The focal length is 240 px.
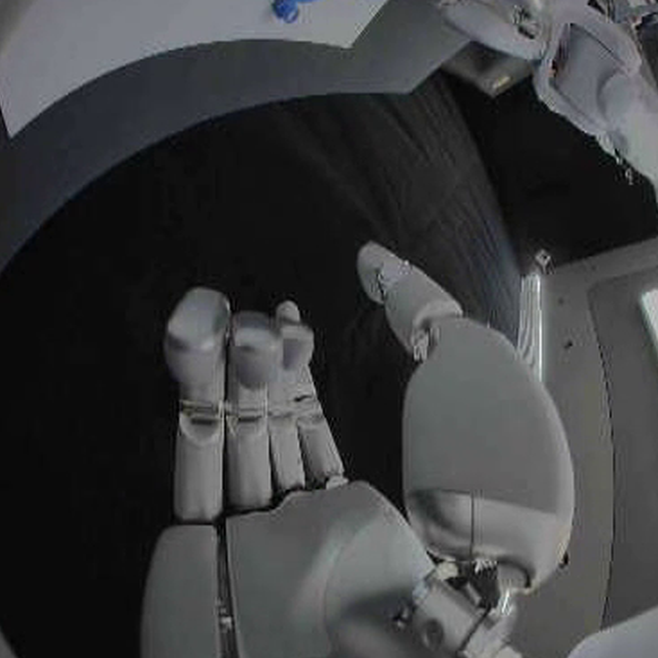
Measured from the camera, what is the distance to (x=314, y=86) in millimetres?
344

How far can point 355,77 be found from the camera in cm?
38.6

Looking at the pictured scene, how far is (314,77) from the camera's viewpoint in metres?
0.319

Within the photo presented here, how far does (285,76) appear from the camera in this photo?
0.276 m
